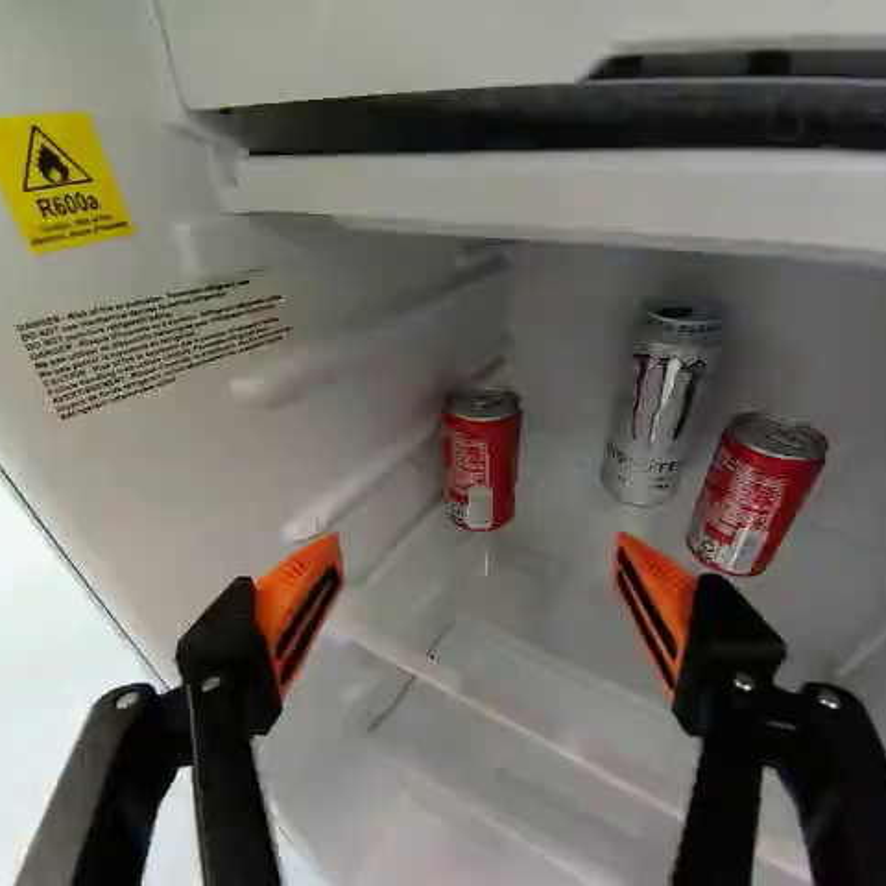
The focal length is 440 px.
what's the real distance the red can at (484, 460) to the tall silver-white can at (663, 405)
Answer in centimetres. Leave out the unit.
13.2
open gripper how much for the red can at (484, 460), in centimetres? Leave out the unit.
5.3
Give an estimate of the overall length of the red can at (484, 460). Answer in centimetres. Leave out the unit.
10.8
